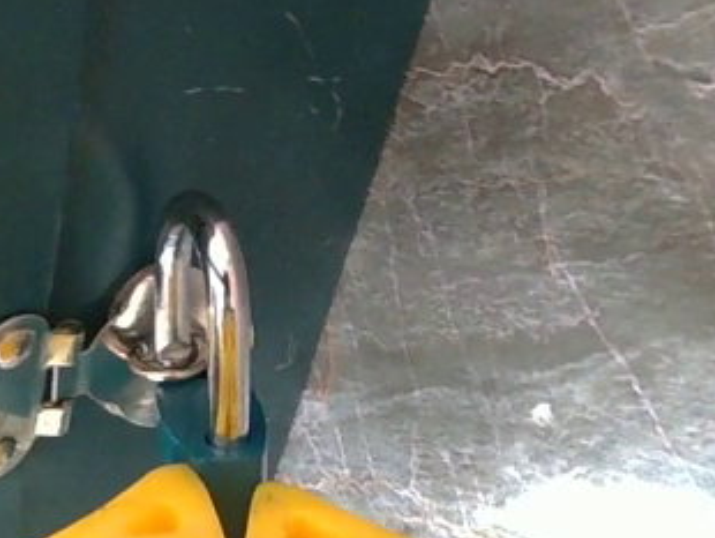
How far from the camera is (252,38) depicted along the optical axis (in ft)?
0.31

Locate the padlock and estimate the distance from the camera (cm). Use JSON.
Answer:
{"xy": [224, 319], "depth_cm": 9.9}

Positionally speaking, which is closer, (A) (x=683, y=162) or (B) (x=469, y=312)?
(A) (x=683, y=162)

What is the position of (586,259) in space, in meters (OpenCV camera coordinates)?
(0.029, -0.001, 0.120)

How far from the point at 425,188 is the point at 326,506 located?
5.9 cm

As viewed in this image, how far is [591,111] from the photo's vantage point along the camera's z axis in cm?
11.4

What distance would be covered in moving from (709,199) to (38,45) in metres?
0.08

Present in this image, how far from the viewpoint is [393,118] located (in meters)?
0.13

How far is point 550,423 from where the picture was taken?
13.0 centimetres

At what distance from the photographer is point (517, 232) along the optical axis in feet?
0.41

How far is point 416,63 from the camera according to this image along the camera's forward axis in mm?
128

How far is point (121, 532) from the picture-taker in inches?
3.12

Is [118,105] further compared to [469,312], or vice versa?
[469,312]

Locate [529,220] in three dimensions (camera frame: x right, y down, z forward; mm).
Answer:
(23, -7, 124)

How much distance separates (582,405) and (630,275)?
0.065ft

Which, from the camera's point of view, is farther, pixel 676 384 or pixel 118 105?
pixel 676 384

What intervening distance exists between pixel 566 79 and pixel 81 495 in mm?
83

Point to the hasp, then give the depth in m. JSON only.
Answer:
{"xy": [21, 393], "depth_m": 0.099}

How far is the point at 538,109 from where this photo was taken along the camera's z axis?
0.12 metres
